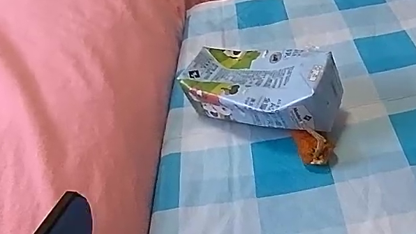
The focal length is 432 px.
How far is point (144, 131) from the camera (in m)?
0.34
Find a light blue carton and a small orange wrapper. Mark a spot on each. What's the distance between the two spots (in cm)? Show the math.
Light blue carton: pixel (265, 89), depth: about 31.8 cm
Small orange wrapper: pixel (316, 145), depth: about 30.2 cm
Offset across the image: about 5.4 cm
Depth offset = 31.8 - 30.2 = 1.6 cm
Total distance = sqrt(offset across the image^2 + depth offset^2) = sqrt(5.4^2 + 1.6^2) = 5.6 cm
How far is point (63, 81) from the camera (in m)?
0.36
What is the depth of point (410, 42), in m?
0.40
